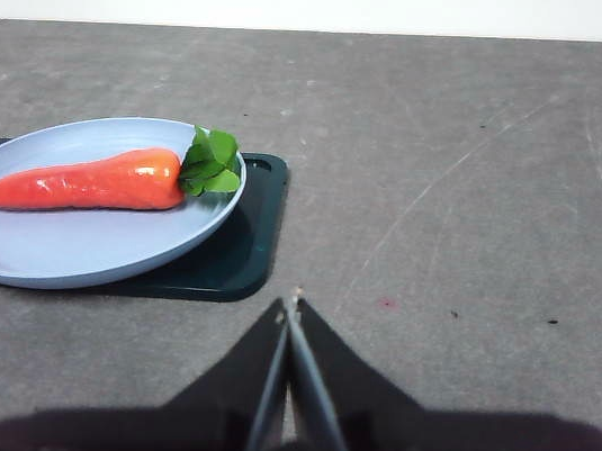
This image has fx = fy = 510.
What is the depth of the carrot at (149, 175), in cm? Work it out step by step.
Physical size ≈ 15.3 cm
Edge pixels: (15, 210), (236, 154)
Size in pixels = √((236 − 15)² + (210 − 154)²) = 228 px
Distance from the camera = focal length × physical size ÷ size in pixels = 510 × 15.3 ÷ 228 = 34.2 cm
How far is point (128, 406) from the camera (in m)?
0.241
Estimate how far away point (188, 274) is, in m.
0.304
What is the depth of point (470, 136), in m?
0.464
